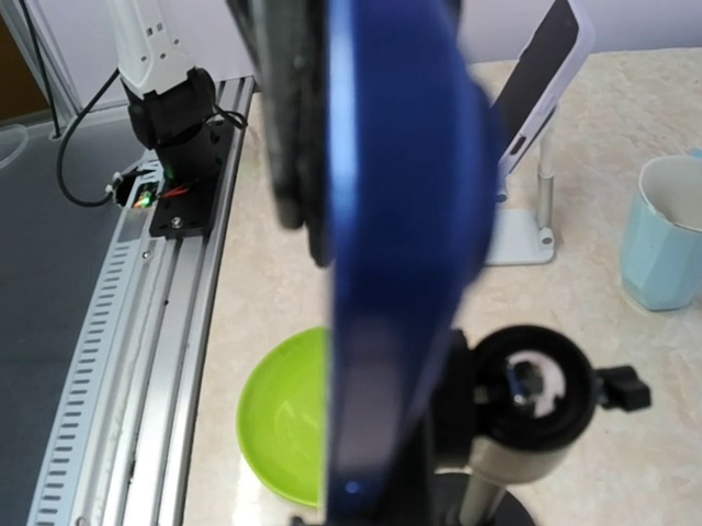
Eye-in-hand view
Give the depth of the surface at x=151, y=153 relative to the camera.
69.3 cm
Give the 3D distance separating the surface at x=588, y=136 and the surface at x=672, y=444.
35.9 cm
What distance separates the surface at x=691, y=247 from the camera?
35.4 cm
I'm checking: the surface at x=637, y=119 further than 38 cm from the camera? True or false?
true
